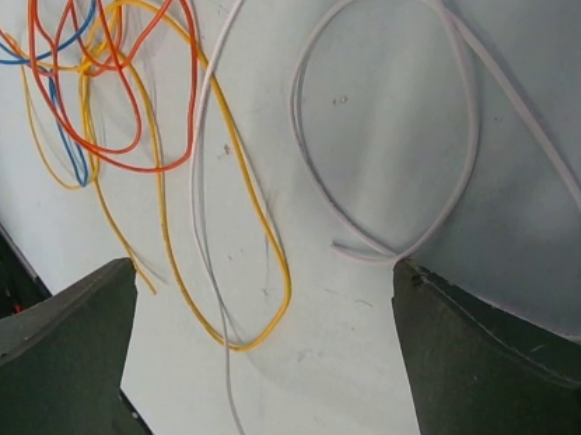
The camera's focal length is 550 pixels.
Input: What's the length of the vector from the surface at (x=98, y=91) to the surface at (x=65, y=153)? Use a full sentence.
Output: A straight line from the surface at (x=98, y=91) to the surface at (x=65, y=153) would be 8.0 centimetres long.
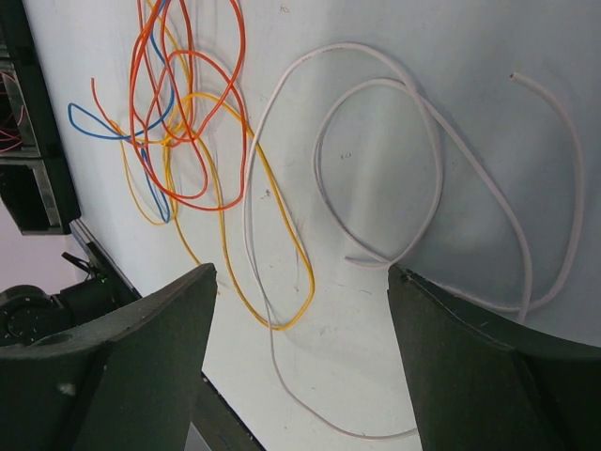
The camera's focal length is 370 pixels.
Input: What's the length of the vector from the surface at (x=184, y=255) to the surface at (x=439, y=134)? Use a full sentence.
Output: A straight line from the surface at (x=184, y=255) to the surface at (x=439, y=134) would be 24.7 centimetres long.
